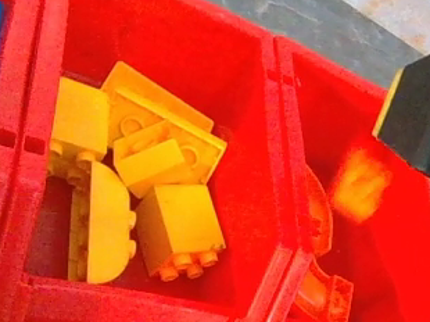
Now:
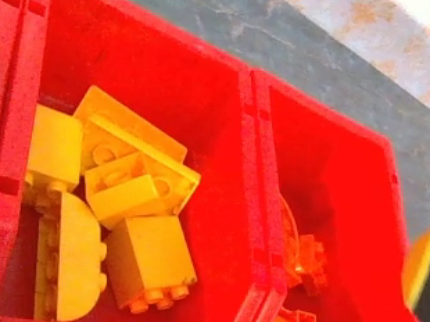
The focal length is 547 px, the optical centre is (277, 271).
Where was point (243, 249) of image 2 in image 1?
[269, 210]
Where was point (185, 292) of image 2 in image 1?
[213, 258]
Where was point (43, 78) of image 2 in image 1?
[69, 49]
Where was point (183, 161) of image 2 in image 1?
[210, 131]
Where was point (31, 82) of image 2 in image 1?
[56, 49]
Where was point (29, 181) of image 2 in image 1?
[59, 150]
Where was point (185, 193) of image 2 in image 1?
[212, 162]
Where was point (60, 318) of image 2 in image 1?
[90, 280]
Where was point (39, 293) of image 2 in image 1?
[72, 261]
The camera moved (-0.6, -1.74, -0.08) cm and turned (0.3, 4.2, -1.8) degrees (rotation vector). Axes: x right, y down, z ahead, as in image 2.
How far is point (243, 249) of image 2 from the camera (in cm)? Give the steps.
Match in image 1: (269, 210)
Lens distortion: small
Without the rotation = (269, 210) rotated by (-0.3, -4.2, 1.8) degrees = (231, 212)
Parallax in y = 212 - 249 = -37 px
Pixels from centre = 212 - 271 = -59 px
Depth = (focal length × move down - pixels from centre × move ahead) / parallax = (547 × (-1.74) - (-59) × (-0.08)) / (-37) = (-951.78 - 4.72) / (-37) = -956.5 / (-37) = 25.9 cm
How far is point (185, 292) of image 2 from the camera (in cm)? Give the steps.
Match in image 1: (213, 258)
Lens distortion: small
Without the rotation = (213, 258) rotated by (-0.3, -4.2, 1.8) degrees = (172, 258)
Parallax in y = 258 - 292 = -34 px
Pixels from centre = 258 - 271 = -13 px
Depth = (focal length × move down - pixels from centre × move ahead) / parallax = (547 × (-1.74) - (-13) × (-0.08)) / (-34) = (-951.78 - 1.04) / (-34) = -952.82 / (-34) = 28.0 cm
